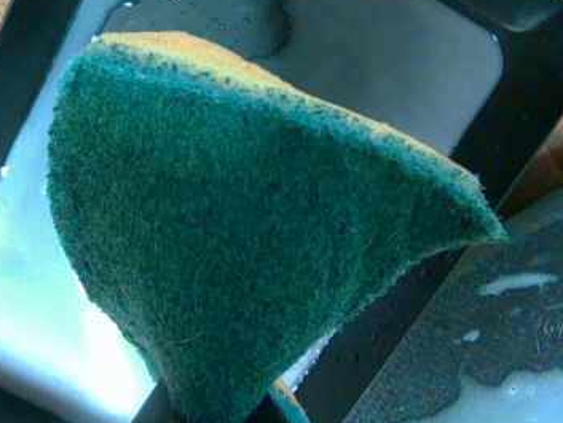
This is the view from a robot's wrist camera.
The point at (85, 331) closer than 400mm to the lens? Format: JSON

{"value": true}

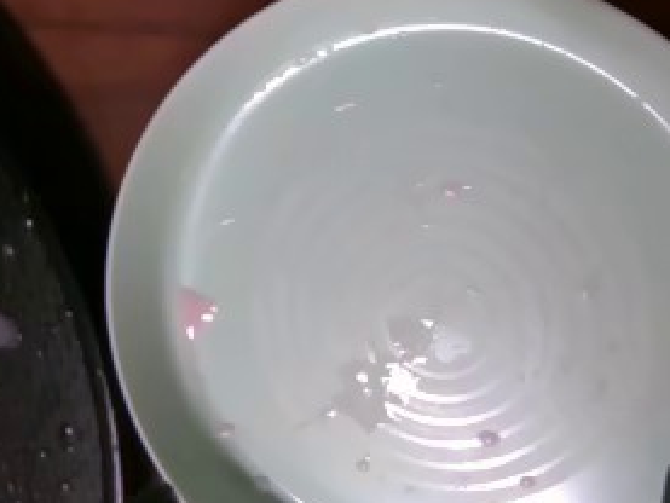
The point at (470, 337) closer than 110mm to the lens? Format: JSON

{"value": false}

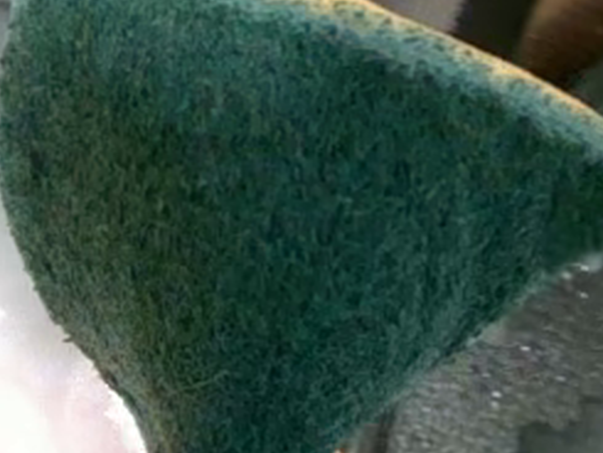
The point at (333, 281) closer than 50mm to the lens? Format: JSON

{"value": false}

